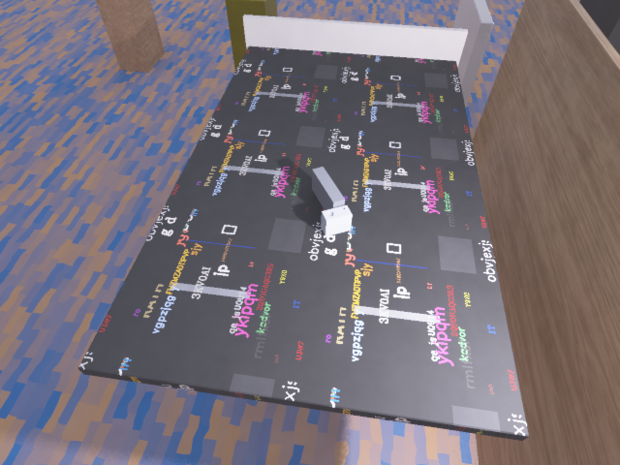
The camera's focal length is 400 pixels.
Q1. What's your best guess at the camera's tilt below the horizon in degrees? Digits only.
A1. 49

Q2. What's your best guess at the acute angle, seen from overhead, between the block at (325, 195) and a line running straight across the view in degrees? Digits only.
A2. 67

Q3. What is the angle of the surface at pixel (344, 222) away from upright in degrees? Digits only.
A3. 1

